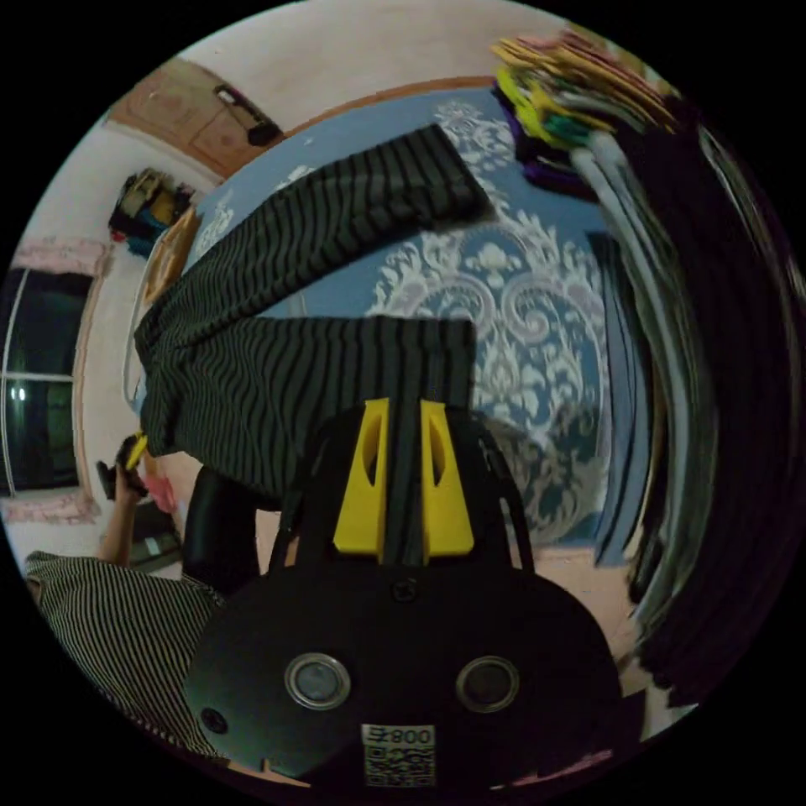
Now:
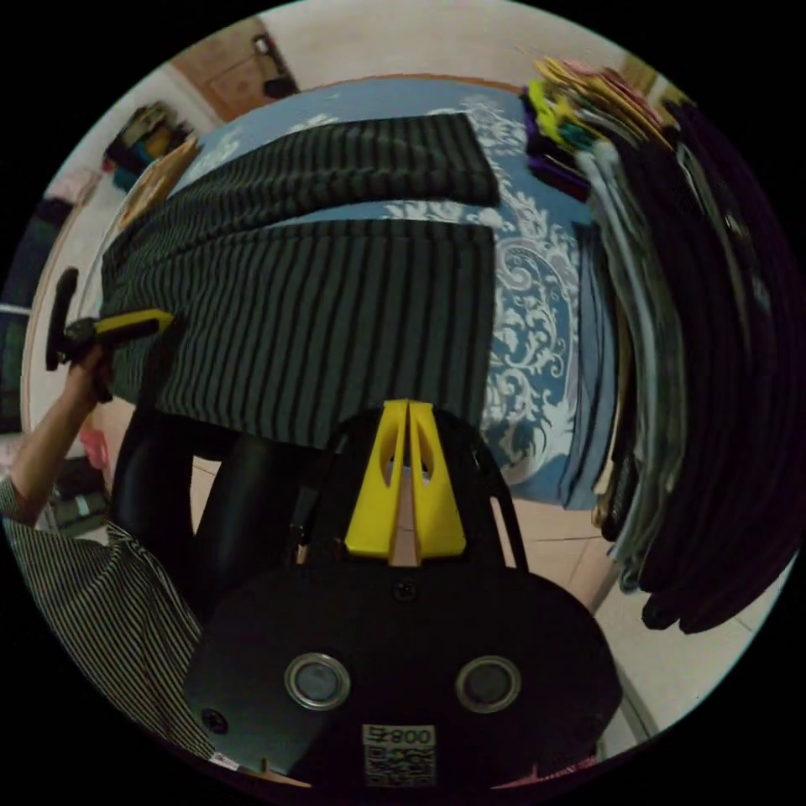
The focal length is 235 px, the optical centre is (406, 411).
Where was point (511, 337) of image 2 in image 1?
[531, 400]
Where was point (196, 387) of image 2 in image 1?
[241, 466]
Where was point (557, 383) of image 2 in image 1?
[587, 440]
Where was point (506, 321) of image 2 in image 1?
[524, 382]
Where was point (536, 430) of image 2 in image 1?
[565, 492]
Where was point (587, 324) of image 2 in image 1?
[616, 367]
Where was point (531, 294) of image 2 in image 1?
[549, 342]
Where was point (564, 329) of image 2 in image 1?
[592, 375]
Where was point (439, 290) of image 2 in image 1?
[447, 362]
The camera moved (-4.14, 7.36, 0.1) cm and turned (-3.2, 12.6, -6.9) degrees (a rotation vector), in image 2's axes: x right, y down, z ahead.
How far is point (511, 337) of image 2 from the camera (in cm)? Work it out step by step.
Same point in image 1: (531, 400)
Lens distortion: too large to triangulate
Depth ≈ 25.5 cm
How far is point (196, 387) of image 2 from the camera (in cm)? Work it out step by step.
Same point in image 1: (241, 466)
Lens distortion: too large to triangulate
Depth ≈ 27.0 cm
